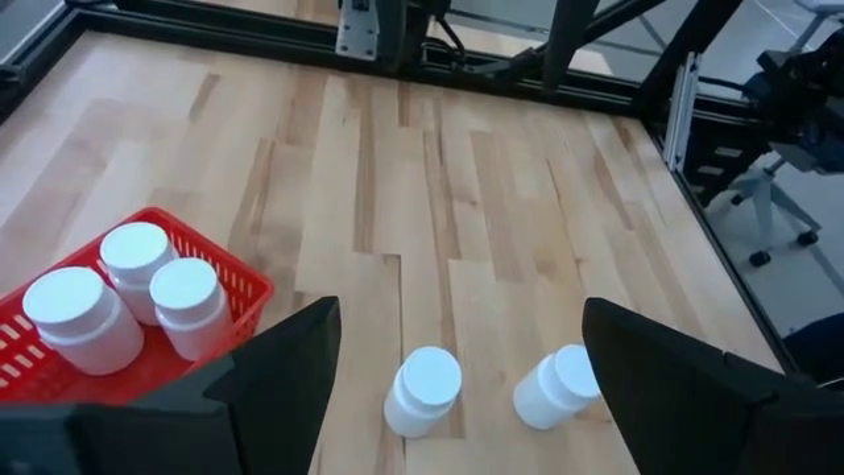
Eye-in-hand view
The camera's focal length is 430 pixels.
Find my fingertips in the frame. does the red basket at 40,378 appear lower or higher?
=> In the frame, the red basket at 40,378 appears lower than the fingertips.
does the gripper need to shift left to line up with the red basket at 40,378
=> yes
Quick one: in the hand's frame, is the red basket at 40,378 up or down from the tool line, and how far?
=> It's 11.5 cm down in the gripper's frame.
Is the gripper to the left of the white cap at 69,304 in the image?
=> no
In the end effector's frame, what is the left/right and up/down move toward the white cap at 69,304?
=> Move 20.3 cm left and 5.4 cm down.
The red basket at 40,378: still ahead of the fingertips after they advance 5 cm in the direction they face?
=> yes
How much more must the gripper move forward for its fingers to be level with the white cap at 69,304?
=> Roughly 10.5 cm ahead of the tips.
